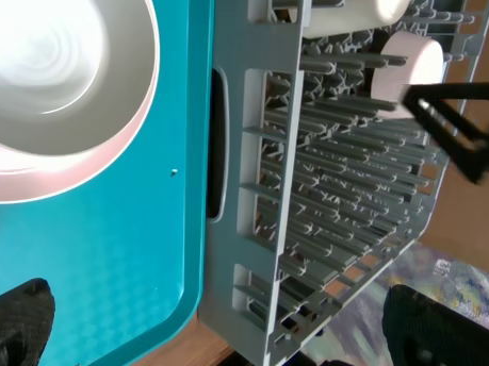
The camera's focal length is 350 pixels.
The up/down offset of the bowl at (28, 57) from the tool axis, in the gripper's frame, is 4.4 centimetres up.
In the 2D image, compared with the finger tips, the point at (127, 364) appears lower.
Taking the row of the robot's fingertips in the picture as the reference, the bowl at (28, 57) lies above it.
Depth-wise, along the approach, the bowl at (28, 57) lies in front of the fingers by 15.2 centimetres.
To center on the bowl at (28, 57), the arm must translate left.
